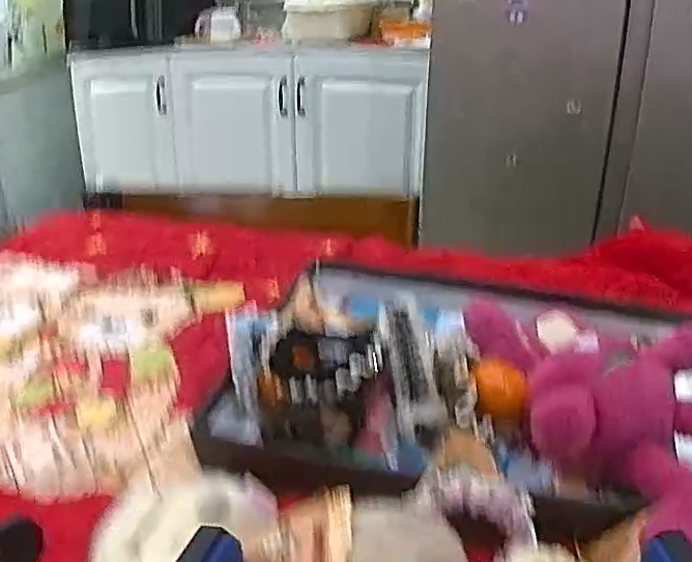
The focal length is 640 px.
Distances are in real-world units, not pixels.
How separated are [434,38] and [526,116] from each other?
252 millimetres

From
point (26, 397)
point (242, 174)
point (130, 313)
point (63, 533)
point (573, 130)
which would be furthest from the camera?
point (242, 174)

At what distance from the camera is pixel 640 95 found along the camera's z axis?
1149mm

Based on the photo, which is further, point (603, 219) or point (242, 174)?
point (242, 174)

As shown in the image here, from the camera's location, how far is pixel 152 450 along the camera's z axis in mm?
377

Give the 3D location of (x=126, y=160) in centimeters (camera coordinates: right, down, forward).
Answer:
(-78.4, -43.9, 215.2)

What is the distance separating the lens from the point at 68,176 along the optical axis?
2392 millimetres

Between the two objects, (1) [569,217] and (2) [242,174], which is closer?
(1) [569,217]

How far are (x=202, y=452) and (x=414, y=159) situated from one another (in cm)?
156.0

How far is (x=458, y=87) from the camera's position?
128.4 centimetres

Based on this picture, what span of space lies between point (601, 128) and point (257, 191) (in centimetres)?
79.0

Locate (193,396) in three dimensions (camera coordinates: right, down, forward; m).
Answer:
(-0.105, 0.076, 0.418)

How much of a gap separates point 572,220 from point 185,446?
1.141m

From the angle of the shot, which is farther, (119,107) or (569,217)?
(119,107)

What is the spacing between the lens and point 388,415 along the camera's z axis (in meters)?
0.390

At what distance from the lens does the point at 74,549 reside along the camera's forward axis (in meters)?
0.309

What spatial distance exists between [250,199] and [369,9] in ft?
4.412

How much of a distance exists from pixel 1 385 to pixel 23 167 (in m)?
2.060

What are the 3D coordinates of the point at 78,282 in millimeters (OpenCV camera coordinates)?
(-259, -4, 577)

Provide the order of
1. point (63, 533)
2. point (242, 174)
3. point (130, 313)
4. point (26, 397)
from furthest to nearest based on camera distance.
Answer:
point (242, 174), point (130, 313), point (26, 397), point (63, 533)

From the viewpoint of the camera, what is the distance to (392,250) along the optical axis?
0.604 m

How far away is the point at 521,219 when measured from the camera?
53.95 inches

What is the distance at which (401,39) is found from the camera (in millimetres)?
1799
